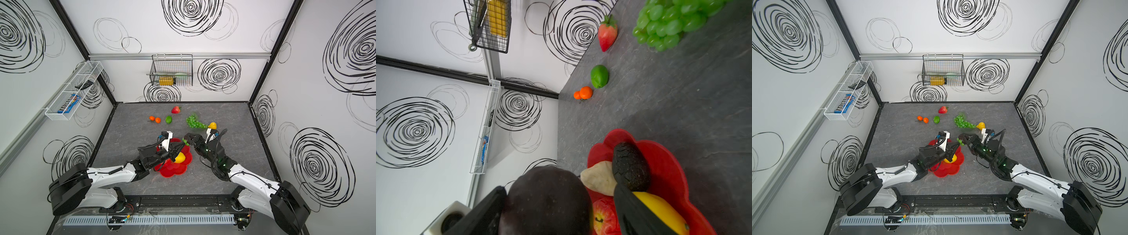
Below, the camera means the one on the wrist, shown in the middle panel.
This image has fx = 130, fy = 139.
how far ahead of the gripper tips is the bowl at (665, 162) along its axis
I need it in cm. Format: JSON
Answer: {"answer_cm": 7.0}
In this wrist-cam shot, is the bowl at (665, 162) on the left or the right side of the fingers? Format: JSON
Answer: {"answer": "right"}
